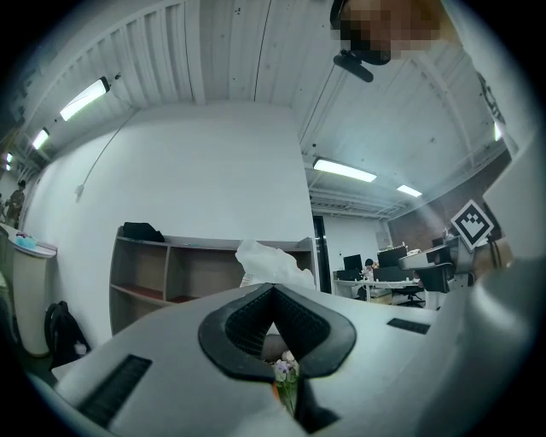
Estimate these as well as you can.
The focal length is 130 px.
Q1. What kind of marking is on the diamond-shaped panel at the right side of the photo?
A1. A black-and-white blocky marker pattern

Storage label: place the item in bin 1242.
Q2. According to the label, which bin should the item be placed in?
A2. The item should be placed in bin 1242.

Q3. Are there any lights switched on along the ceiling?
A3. Yes, several are lit.

Q4. I'm wondering how far the wad at column 268, row 266 is from the point at column 351, row 193. (Unit: m)
A4. In the real scene, the point at column 351, row 193 and the wad at column 268, row 266 are separated by 3.54m, point to point.

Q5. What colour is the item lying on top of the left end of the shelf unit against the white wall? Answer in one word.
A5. Black

